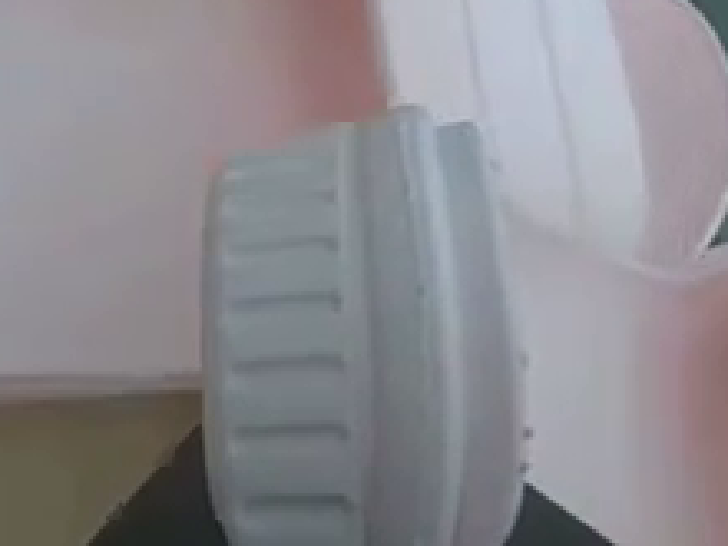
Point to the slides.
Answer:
(97, 173)

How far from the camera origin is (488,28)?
20.9cm

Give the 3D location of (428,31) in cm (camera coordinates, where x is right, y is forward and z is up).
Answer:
(1.1, 20.2, 4.4)

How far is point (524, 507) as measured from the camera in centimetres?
8.5

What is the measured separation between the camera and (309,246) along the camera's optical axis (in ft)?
0.295

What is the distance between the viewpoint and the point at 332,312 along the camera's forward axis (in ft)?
0.287

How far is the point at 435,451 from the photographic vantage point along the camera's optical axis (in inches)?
3.27

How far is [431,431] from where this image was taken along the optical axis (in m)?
0.083

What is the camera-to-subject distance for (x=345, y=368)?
0.281 ft

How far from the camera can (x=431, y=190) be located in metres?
0.091

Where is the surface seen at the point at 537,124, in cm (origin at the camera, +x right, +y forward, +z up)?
(3.2, 20.8, 2.8)
